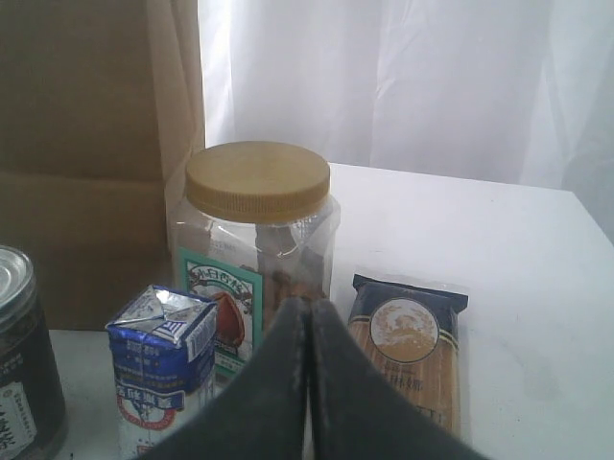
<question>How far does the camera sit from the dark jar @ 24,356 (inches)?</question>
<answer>Maybe 9.7 inches.</answer>
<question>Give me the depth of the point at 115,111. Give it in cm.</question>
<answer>It's 29.7 centimetres away.</answer>
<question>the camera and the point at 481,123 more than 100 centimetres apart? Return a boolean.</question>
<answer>false</answer>
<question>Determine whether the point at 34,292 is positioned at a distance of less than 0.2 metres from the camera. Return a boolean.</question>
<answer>false</answer>
